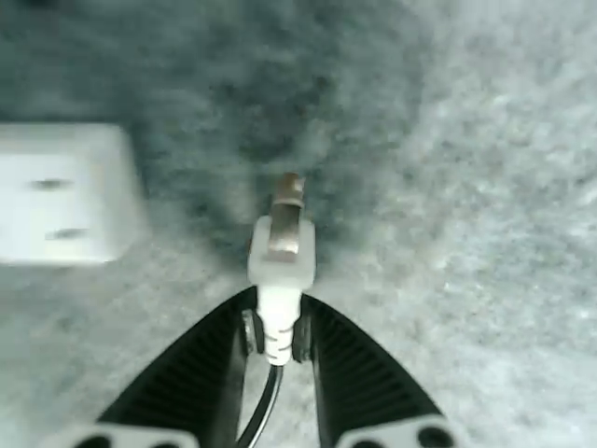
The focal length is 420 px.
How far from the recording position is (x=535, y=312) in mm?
129

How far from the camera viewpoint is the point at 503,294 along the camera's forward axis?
126mm

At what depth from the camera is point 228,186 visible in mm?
111

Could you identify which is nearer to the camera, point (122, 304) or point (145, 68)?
point (145, 68)

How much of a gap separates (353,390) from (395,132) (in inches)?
2.40

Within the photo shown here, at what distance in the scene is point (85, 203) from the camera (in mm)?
95

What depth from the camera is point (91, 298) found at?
130mm

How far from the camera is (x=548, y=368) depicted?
139 millimetres

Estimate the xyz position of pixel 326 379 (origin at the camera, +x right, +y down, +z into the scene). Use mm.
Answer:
(4, 35, 94)

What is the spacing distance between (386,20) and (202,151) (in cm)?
5.3

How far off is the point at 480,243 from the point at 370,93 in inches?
2.07

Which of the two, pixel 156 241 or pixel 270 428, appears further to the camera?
pixel 270 428

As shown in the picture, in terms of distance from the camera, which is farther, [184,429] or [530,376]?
[530,376]

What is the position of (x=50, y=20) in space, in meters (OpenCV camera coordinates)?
(-0.057, -0.046, 0.093)

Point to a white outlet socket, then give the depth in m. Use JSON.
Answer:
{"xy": [60, 192], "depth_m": 0.094}

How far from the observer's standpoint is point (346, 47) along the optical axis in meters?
0.10

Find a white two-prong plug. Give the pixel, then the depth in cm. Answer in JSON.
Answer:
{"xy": [280, 238], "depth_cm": 9.2}

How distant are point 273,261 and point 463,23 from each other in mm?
67

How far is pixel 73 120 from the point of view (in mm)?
104
